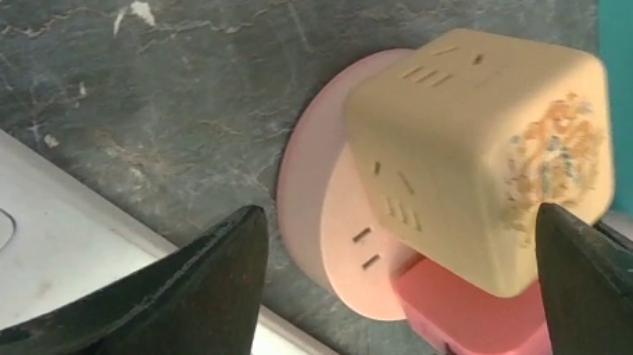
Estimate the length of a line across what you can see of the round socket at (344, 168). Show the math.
Real span ≈ 8.2 cm
Edge pixels: (341, 72), (349, 307)
Apparent span = sqrt((349 - 341)^2 + (307 - 72)^2) = 235 px
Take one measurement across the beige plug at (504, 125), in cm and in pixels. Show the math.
Real span ≈ 7.9 cm
Edge pixels: (394, 234), (580, 51)
Apparent span = sqrt((580 - 394)^2 + (234 - 51)^2) = 261 px
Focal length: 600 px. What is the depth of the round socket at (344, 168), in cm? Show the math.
Depth = focal length * real span / apparent span = 600 * 8.2 / 235 = 20.9 cm
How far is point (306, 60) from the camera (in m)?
0.204
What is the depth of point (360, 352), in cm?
26.4
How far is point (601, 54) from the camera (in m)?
0.322
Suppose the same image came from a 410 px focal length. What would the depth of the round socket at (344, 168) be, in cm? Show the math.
Depth = focal length * real span / apparent span = 410 * 8.2 / 235 = 14.3 cm
